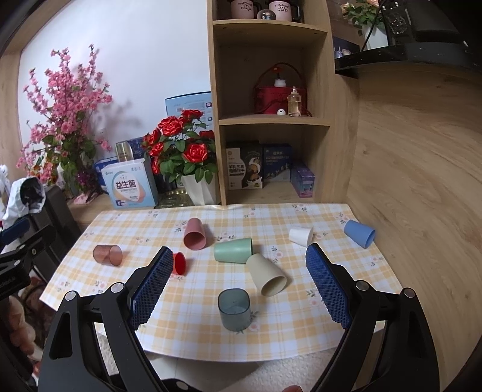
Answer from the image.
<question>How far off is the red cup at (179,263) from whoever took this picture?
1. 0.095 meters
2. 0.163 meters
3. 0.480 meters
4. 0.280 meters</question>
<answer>3.</answer>
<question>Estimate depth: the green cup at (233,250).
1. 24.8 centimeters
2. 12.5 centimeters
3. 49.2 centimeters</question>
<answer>3.</answer>
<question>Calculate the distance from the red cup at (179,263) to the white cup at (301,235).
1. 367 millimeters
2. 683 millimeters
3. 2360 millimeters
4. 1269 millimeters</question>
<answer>1.</answer>
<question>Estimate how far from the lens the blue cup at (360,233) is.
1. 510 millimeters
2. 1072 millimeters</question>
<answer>1.</answer>
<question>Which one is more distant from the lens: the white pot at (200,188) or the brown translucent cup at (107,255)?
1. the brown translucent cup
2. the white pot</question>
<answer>2.</answer>
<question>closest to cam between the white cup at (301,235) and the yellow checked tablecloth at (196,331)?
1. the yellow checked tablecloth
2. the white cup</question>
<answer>1.</answer>
